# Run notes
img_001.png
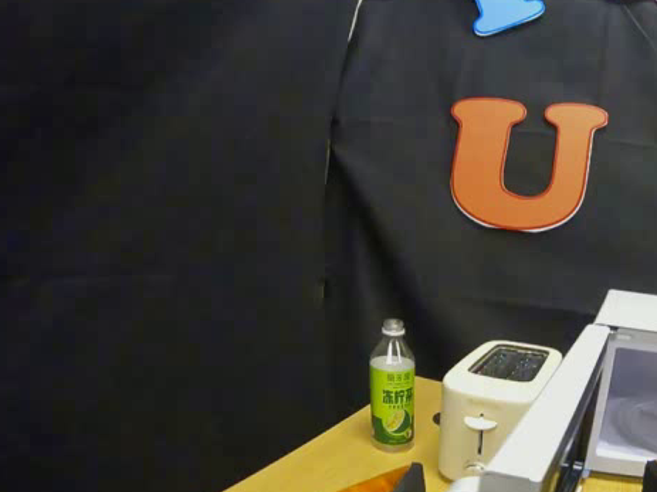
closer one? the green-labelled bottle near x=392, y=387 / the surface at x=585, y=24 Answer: the green-labelled bottle near x=392, y=387
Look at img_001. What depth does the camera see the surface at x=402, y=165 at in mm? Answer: 899 mm
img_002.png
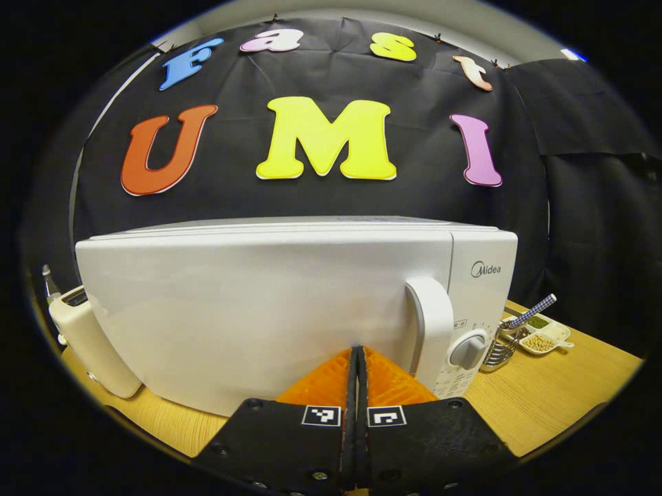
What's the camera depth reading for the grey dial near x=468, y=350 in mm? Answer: 134 mm
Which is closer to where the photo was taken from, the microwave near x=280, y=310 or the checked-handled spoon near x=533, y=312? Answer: the microwave
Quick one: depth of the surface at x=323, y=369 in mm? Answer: 111 mm
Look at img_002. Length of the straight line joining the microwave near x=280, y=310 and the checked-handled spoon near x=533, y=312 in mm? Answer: 319 mm
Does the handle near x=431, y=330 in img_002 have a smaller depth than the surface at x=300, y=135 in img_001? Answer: yep
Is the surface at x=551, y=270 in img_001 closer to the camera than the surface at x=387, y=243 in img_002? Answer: nope
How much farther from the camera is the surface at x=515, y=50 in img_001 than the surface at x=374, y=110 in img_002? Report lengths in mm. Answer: 317 mm
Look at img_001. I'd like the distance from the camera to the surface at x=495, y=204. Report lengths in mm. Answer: 810 mm
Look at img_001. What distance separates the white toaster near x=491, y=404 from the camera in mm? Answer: 440 mm
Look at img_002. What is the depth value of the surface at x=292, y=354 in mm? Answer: 127 mm
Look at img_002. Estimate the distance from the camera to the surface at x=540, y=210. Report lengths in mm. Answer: 544 mm
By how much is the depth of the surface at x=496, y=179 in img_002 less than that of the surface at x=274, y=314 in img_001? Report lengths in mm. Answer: 392 mm
